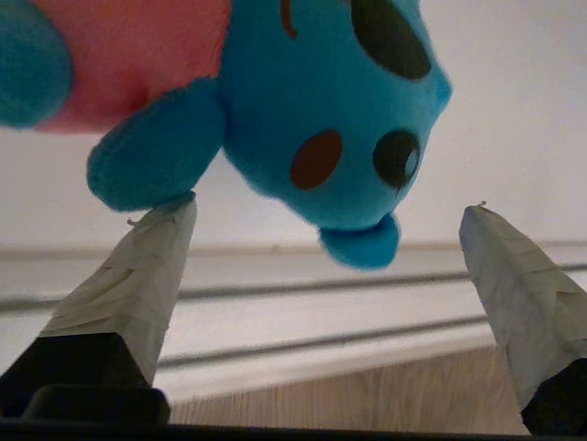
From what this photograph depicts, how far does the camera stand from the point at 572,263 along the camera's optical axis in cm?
37.0

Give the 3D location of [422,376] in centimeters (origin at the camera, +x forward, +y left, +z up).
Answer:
(42.6, -14.0, -17.0)

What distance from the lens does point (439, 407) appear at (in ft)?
1.478

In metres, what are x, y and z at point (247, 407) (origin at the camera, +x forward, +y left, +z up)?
(0.328, 0.038, -0.156)

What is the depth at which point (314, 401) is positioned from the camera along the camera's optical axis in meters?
0.361

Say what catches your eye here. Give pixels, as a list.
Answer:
- plush (294, 104)

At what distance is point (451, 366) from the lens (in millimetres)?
447

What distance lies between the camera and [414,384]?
0.422 meters

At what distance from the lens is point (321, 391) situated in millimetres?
363

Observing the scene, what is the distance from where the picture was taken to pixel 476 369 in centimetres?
47.1

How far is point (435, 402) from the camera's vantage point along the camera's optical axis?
0.445m
